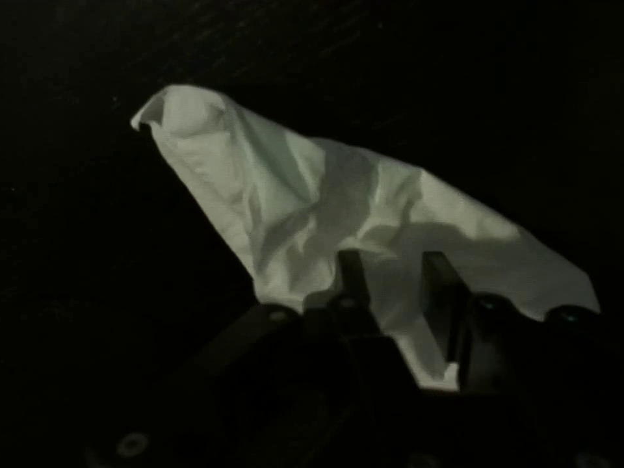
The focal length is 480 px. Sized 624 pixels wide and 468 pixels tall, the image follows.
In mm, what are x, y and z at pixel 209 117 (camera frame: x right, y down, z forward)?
(-35, -40, 163)

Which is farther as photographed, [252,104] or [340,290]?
[252,104]

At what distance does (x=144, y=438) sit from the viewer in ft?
0.266

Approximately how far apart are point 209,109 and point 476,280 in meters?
0.113

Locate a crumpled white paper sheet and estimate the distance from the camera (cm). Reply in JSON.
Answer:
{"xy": [336, 202], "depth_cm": 16.8}

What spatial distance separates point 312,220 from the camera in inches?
6.66

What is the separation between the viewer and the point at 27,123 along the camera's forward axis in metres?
0.189

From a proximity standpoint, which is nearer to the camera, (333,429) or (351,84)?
(333,429)

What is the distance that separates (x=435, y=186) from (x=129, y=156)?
0.120 metres

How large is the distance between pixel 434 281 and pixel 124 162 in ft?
0.425

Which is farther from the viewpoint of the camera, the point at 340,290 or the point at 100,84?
the point at 100,84

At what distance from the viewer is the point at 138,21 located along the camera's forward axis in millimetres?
157

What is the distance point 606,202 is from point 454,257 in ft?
0.177

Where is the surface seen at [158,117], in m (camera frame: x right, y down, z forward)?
(-0.056, -0.042, 0.172)

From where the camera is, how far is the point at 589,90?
0.146 meters

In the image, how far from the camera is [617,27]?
0.135 m

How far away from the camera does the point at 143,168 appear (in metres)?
0.193

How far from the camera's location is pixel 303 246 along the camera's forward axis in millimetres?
172
